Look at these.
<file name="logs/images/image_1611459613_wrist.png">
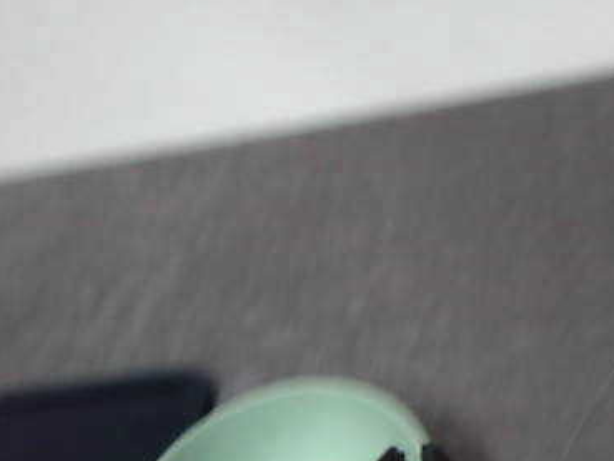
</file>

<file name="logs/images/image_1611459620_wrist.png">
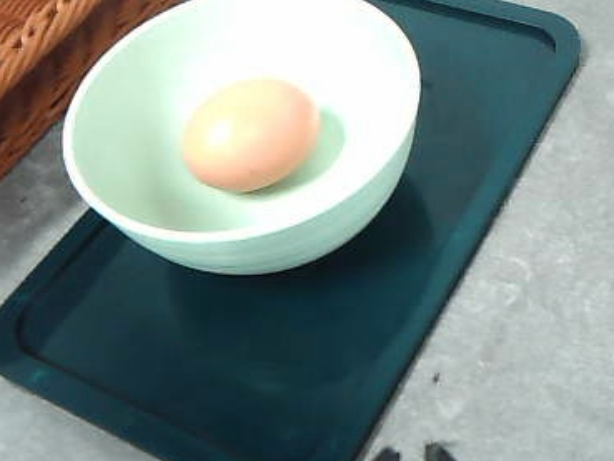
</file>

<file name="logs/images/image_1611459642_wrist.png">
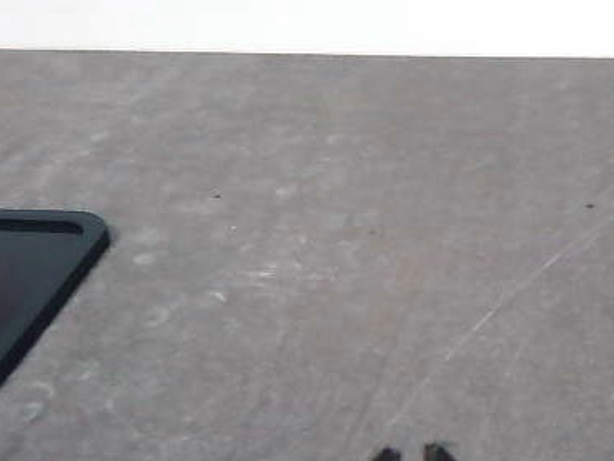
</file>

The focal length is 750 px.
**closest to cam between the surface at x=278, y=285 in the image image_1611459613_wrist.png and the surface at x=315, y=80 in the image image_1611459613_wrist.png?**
the surface at x=278, y=285 in the image image_1611459613_wrist.png

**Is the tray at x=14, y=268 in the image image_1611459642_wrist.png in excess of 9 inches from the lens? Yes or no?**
yes

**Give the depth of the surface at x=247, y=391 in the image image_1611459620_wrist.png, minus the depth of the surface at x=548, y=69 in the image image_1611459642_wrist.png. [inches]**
-14.8 inches

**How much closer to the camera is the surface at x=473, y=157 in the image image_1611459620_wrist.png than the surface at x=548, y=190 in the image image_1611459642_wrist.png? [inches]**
5.0 inches

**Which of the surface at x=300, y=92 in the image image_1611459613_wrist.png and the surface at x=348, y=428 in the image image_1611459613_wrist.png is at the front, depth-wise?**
the surface at x=348, y=428 in the image image_1611459613_wrist.png

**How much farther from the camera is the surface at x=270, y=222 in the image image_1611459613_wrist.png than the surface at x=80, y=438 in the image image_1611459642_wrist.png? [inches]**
12.1 inches

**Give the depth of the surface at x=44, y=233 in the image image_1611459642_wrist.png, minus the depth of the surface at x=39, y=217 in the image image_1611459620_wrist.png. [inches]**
3.1 inches

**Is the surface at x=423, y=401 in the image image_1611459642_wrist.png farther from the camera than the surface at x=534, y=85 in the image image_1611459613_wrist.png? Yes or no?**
no

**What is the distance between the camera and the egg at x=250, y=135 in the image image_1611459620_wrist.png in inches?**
12.0 inches

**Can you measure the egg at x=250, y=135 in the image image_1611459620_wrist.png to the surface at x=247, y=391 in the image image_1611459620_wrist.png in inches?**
3.9 inches

